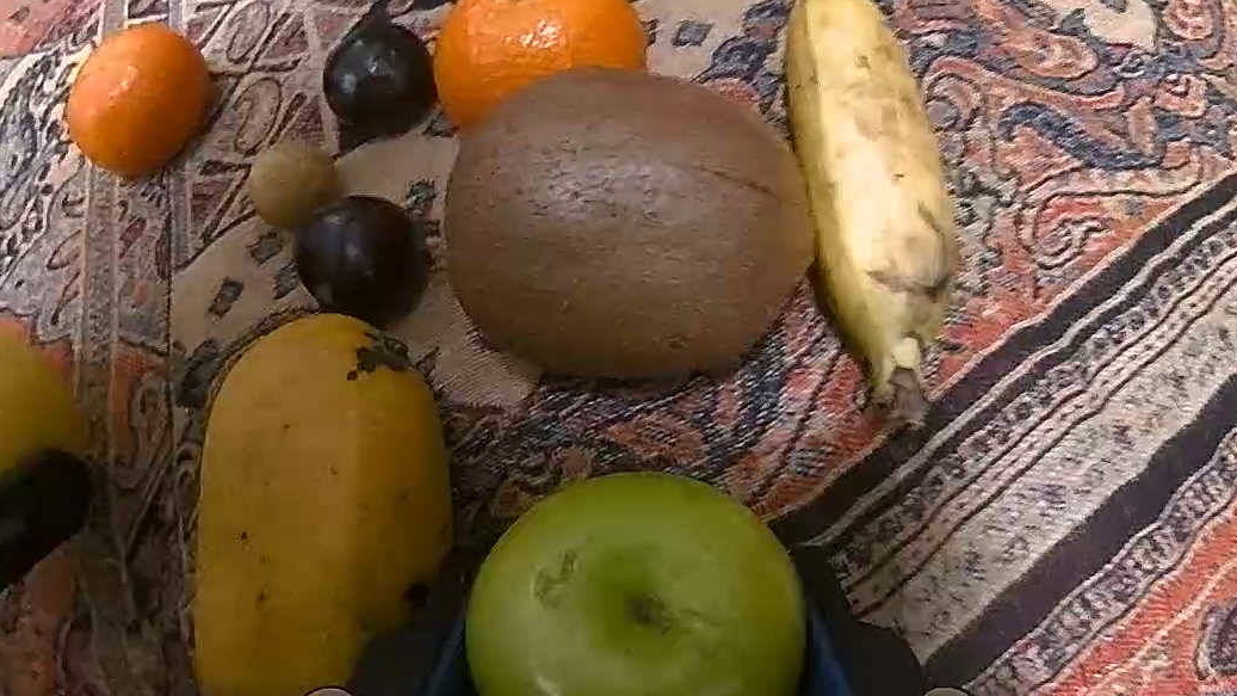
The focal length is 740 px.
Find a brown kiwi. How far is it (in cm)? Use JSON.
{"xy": [625, 226], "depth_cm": 10.8}
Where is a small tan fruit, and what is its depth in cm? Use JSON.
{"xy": [294, 184], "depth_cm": 15.2}
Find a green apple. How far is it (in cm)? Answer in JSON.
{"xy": [637, 632], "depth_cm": 8.5}
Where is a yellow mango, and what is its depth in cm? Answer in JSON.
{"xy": [321, 506], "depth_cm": 10.5}
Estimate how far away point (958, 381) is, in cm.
13.5
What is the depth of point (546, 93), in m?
0.115
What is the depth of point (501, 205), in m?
0.112
